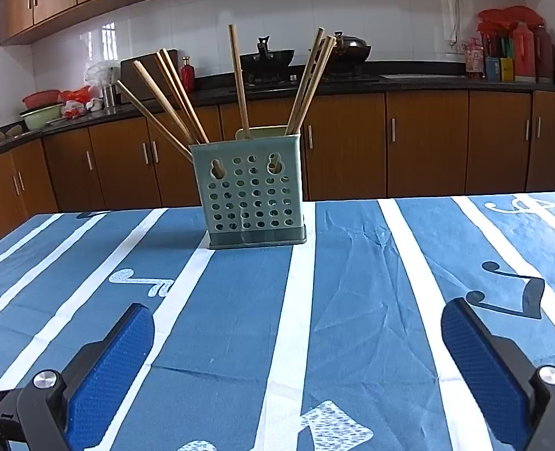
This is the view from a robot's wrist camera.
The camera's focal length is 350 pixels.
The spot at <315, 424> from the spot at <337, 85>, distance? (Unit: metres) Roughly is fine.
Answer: 1.42
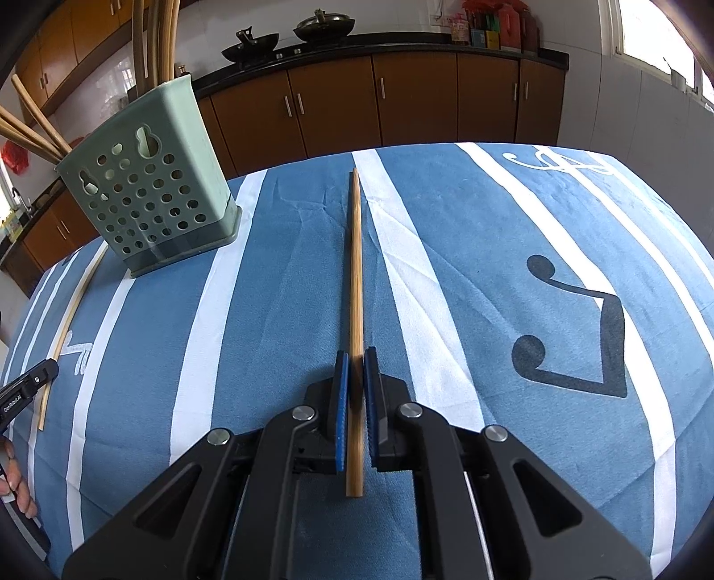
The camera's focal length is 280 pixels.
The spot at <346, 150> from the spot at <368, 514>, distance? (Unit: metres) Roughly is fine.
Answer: 1.39
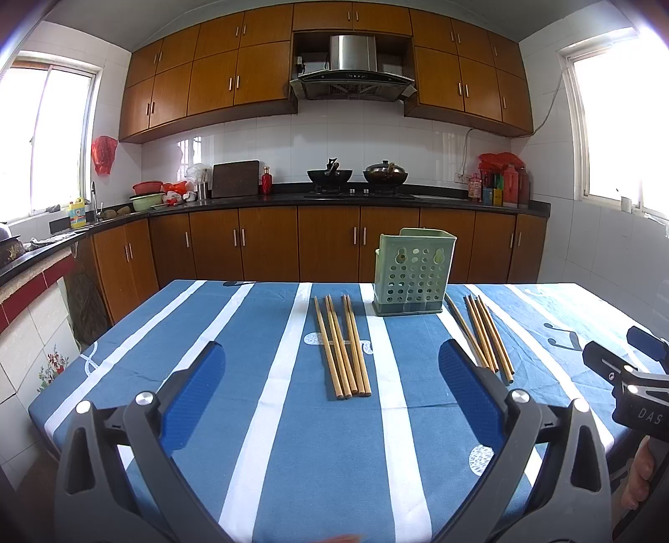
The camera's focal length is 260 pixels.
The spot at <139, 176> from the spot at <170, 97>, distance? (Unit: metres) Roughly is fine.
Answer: 0.92
